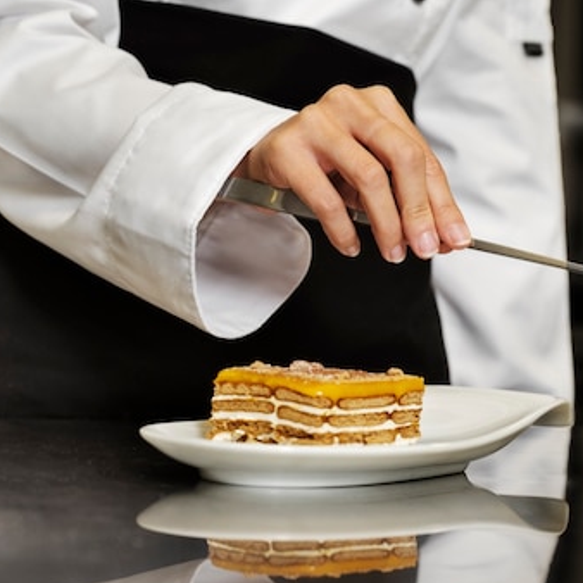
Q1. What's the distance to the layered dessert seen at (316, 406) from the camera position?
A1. It's about 1.196 m away.

